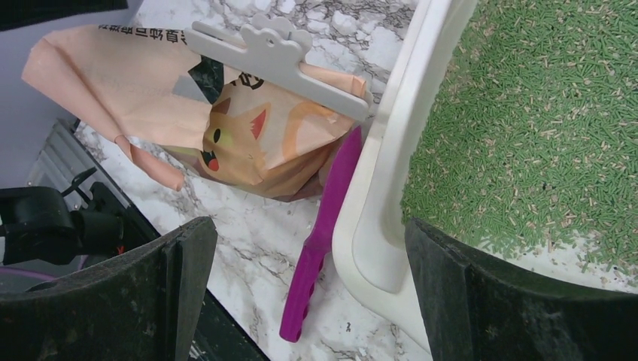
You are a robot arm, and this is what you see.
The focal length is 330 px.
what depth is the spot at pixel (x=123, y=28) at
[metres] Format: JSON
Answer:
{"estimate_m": 0.258}
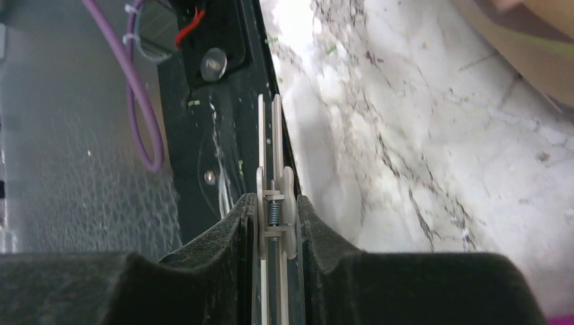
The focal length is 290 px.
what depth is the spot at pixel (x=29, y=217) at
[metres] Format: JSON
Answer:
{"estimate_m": 0.422}
